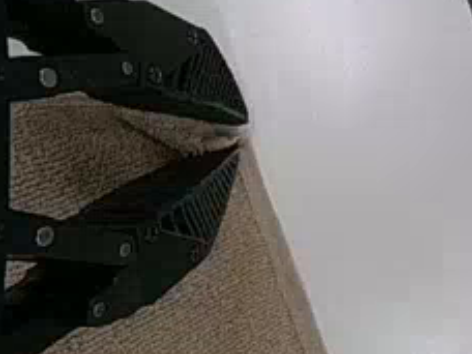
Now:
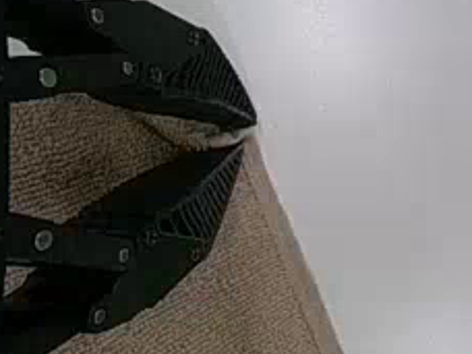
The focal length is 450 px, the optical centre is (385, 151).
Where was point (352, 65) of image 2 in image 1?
[319, 63]
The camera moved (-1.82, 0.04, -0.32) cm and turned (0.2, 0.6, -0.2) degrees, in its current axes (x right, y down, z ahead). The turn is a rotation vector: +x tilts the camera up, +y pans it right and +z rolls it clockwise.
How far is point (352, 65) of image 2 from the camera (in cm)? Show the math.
Same point in image 1: (319, 63)
Lens distortion: small
With the camera's turn undone = (319, 63) rotated by (-0.2, -0.6, 0.2) degrees = (315, 64)
Parallax in x = 315 - 352 = -37 px
Pixels from centre = 315 - 385 = -70 px
Depth = (focal length · move right - pixels from centre · move ahead) / parallax = (450 · (-1.82) - (-70) · (-0.32)) / (-37) = (-819 - 22.4) / (-37) = -841.4 / (-37) = 22.7 cm
